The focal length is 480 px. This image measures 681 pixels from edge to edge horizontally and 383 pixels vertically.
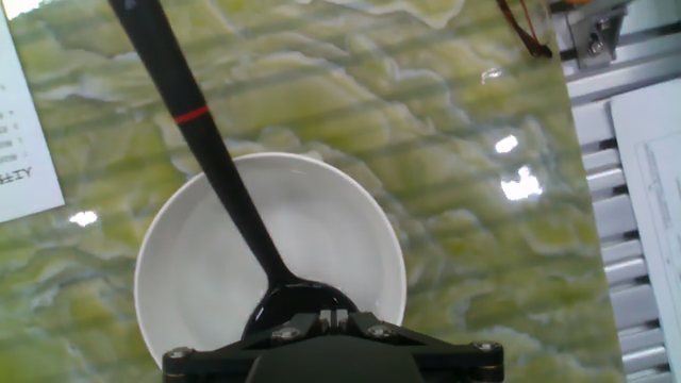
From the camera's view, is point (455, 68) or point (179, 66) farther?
point (455, 68)

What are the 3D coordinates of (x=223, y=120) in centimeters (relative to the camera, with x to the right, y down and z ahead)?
(-9.9, -5.5, 39.9)

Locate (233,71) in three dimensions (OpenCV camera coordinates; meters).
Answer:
(-0.091, -0.095, 0.397)

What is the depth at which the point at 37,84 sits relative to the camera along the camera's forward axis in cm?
39.5

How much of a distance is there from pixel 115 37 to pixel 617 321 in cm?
48.2

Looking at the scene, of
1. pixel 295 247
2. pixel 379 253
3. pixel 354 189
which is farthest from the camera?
pixel 295 247

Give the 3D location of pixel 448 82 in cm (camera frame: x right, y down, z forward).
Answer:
(8.7, -8.7, 39.9)

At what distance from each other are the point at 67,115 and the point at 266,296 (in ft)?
0.73

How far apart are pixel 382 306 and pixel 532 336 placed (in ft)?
0.50

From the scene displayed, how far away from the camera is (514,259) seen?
408mm

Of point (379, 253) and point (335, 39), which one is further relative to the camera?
point (335, 39)

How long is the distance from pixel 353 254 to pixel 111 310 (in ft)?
0.70

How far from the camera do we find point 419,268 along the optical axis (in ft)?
1.34

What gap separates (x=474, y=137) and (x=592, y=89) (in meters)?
0.10

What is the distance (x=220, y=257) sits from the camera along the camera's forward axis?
1.254ft

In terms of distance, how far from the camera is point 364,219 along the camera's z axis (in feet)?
1.16

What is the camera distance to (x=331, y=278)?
38.7cm

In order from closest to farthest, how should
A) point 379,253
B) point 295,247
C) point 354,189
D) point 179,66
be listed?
point 179,66, point 354,189, point 379,253, point 295,247

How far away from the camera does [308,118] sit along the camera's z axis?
400 millimetres

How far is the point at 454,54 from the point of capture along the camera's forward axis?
1.305ft

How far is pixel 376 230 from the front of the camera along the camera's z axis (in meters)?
0.35

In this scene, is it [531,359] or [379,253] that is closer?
[379,253]

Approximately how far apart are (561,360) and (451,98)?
242 mm
